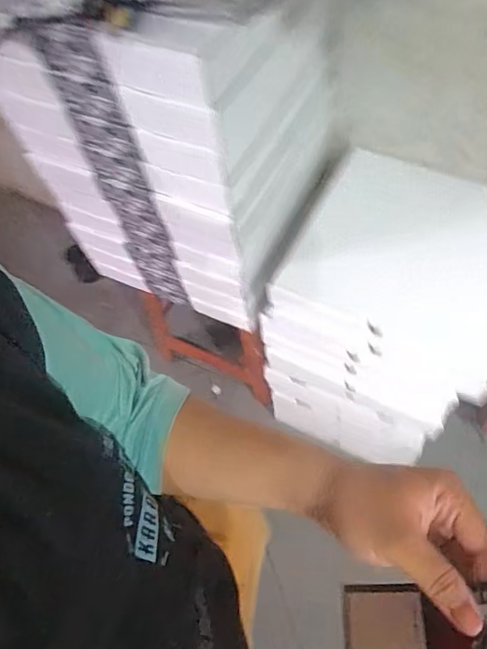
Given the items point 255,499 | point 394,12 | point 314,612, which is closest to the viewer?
point 255,499

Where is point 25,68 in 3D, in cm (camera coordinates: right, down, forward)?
(-25.7, -30.3, 59.9)

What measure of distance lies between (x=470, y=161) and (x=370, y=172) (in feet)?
0.583

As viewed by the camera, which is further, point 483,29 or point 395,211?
point 395,211

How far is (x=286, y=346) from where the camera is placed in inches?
35.66

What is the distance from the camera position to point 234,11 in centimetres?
48.8

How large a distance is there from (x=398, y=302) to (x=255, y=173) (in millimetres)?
472

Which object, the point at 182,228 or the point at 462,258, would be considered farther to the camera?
the point at 462,258

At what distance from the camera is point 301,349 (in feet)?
2.936

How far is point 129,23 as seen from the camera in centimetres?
49.9

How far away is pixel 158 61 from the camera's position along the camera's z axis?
0.492m

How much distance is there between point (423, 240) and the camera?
951mm

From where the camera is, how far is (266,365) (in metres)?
0.996

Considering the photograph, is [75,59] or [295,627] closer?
[75,59]

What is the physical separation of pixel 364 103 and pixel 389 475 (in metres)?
0.733

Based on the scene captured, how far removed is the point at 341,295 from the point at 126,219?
1.612 feet

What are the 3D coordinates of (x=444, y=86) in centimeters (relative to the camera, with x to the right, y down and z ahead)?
(31.8, -37.4, 75.5)

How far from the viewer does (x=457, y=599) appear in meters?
0.226

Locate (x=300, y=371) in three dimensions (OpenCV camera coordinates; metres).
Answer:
(0.116, 0.095, 0.949)

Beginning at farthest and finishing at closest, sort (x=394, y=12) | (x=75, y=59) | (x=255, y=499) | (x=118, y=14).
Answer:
(x=394, y=12), (x=75, y=59), (x=118, y=14), (x=255, y=499)

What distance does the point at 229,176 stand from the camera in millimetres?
618

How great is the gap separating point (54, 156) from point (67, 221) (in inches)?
7.14

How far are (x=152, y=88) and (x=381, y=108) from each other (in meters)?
0.459
